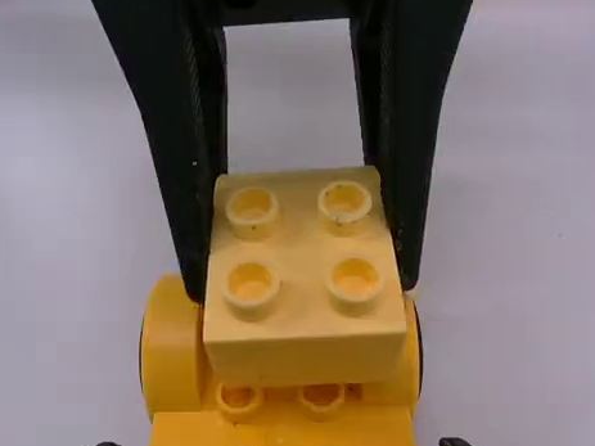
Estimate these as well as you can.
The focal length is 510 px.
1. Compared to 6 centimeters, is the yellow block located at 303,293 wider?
no
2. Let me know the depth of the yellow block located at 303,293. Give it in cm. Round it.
8
